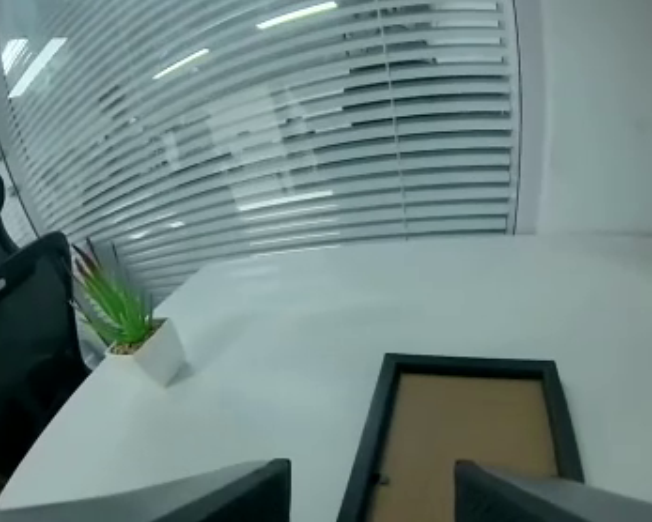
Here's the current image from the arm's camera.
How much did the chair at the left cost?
The price of the chair cannot be determined from the photo.
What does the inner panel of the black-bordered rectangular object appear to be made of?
It appears to be made of brown fibreboard or cardboard.
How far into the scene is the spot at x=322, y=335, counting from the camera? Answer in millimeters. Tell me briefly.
The camera is 241 mm from the spot at x=322, y=335.
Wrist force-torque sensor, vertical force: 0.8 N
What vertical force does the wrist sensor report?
0.8 N.
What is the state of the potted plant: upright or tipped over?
Upright.
